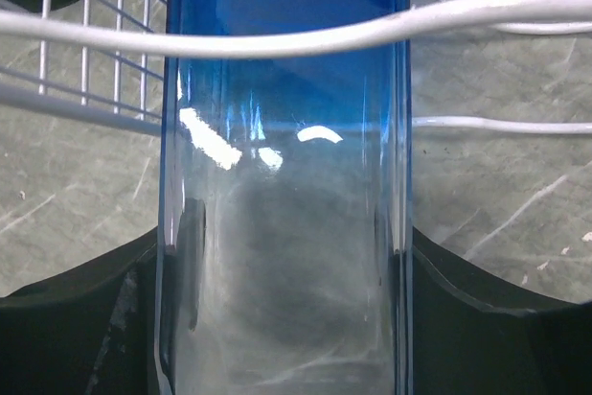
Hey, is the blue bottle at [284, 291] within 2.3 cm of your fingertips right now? No.
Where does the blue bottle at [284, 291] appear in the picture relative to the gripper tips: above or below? Below.
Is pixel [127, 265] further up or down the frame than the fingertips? Down.
